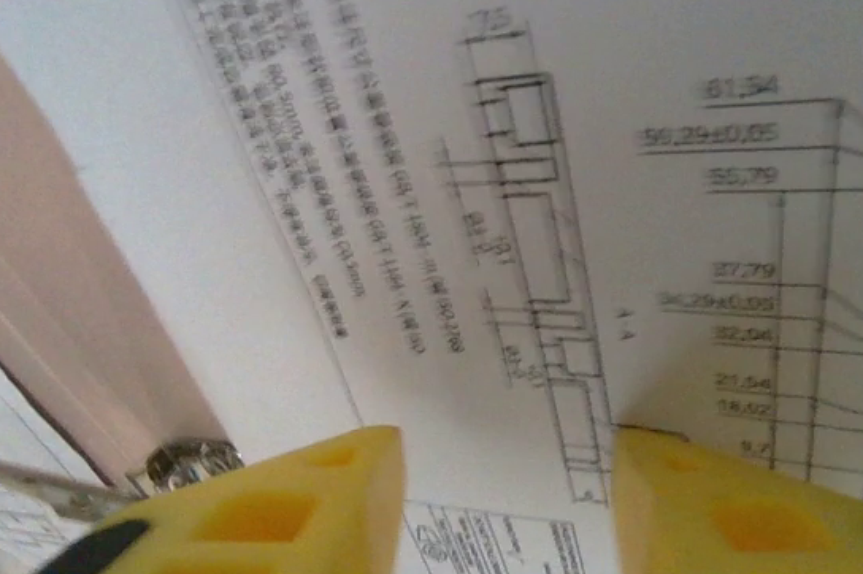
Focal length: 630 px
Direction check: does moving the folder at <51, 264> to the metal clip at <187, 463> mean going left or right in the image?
right
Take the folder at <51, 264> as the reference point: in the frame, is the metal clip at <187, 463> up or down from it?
down
